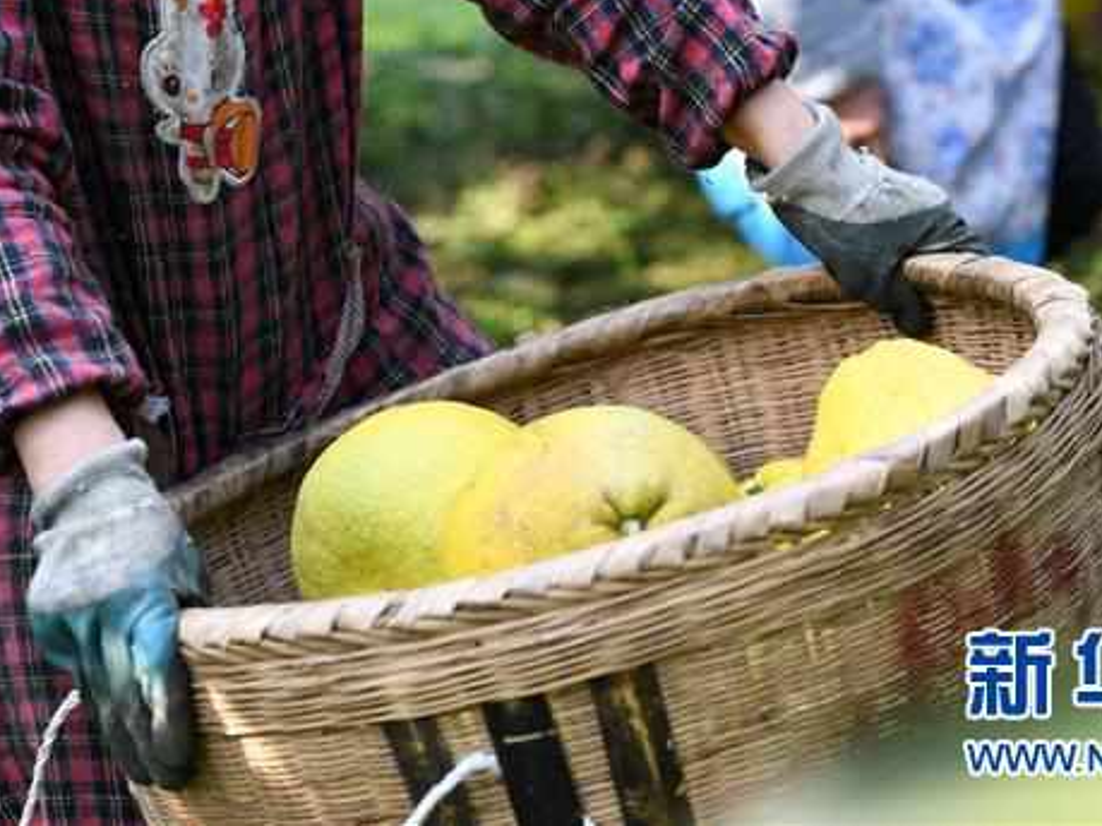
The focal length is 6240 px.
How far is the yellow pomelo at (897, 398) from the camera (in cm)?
326.6
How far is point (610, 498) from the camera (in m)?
3.105
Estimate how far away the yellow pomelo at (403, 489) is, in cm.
326.4
